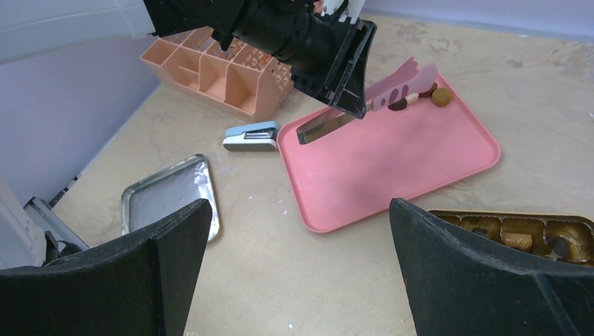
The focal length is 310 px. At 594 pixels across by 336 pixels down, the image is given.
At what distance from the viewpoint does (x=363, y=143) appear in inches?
19.97

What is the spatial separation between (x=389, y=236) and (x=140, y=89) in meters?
0.70

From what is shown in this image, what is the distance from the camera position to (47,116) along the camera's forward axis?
2.054 ft

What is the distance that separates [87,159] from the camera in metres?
0.72

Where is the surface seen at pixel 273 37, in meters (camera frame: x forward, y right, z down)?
(0.284, -0.028, -0.128)

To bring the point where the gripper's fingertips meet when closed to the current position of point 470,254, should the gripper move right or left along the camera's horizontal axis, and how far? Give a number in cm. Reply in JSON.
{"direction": "right", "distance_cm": 4.6}

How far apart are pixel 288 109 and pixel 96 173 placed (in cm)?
44.7

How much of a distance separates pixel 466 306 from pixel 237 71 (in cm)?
57.5

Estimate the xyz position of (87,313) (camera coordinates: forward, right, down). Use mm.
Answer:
(65, -46, 30)

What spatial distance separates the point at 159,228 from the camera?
0.10 meters

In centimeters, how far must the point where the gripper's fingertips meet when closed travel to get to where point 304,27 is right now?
21.1

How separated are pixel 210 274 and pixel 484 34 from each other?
630mm

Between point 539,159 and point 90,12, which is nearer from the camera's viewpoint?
point 90,12

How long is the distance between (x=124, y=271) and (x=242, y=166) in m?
0.48

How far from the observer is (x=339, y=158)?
50.6cm

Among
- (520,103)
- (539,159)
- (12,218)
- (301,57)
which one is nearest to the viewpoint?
(301,57)

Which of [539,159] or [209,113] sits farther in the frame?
[209,113]

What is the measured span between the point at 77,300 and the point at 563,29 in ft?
2.34

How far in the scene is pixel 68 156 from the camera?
68.7cm

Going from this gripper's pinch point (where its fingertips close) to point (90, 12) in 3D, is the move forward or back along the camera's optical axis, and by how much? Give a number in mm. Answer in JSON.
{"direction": "forward", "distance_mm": 65}

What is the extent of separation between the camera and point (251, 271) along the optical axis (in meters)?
0.46

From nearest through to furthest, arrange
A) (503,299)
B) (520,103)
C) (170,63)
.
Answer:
1. (503,299)
2. (520,103)
3. (170,63)

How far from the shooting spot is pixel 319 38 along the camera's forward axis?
1.009ft

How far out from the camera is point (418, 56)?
56.4 cm

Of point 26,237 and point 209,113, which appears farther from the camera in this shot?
point 209,113

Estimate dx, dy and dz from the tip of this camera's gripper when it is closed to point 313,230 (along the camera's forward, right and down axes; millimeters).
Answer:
(306, 17, 70)

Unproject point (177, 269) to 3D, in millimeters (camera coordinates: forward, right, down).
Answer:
(110, -45, 35)
